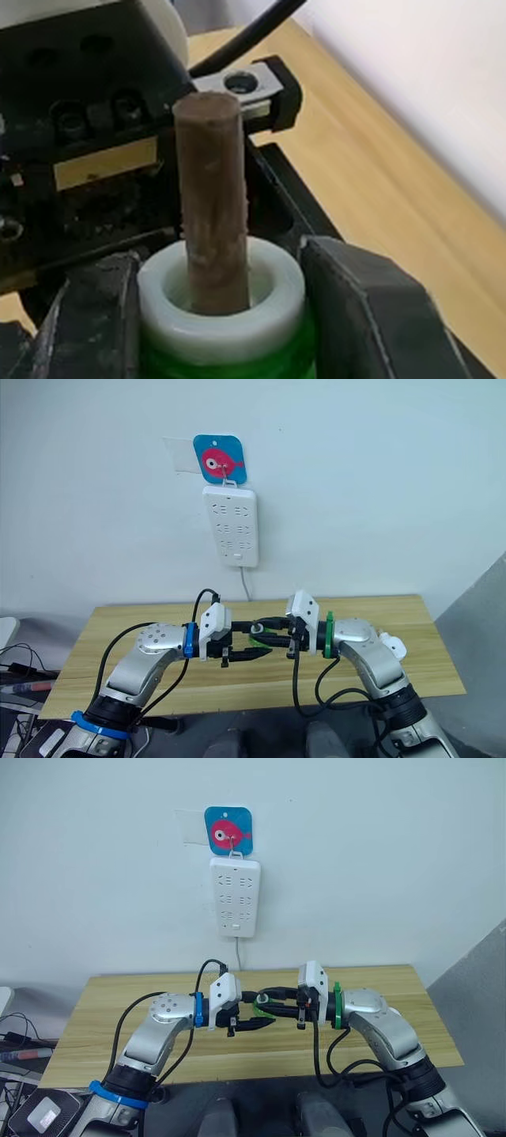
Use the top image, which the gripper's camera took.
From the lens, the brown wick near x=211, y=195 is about 0.09 metres away.
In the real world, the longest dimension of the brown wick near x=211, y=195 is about 0.03 metres.
